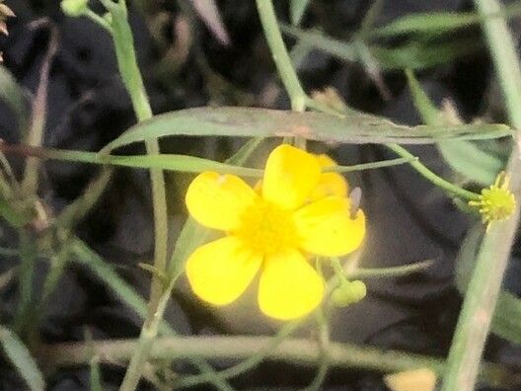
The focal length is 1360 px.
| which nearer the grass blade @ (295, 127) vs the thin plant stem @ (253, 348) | grass blade |
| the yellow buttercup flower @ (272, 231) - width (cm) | 1.6 |
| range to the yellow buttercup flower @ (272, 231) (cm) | 11.5 |
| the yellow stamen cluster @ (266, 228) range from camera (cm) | 11.5 |
